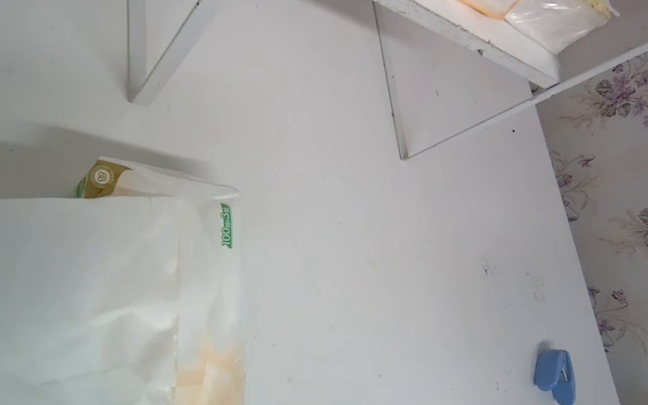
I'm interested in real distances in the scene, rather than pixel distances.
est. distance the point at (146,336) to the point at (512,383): 431 mm.
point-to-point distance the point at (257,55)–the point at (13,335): 282 mm.
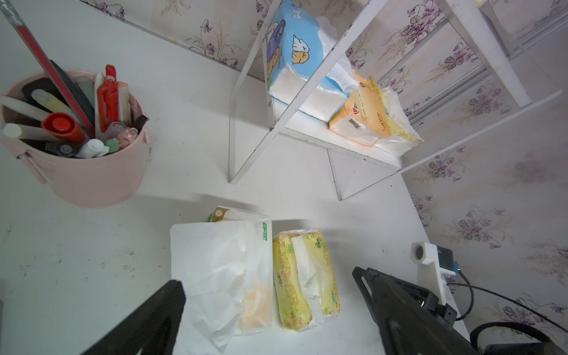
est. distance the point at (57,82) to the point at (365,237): 565 mm.
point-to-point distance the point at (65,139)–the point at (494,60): 381 mm.
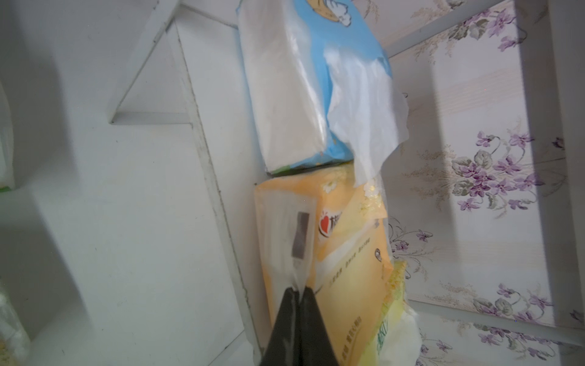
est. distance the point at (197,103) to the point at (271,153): 46 mm.
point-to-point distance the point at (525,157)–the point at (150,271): 489 mm.
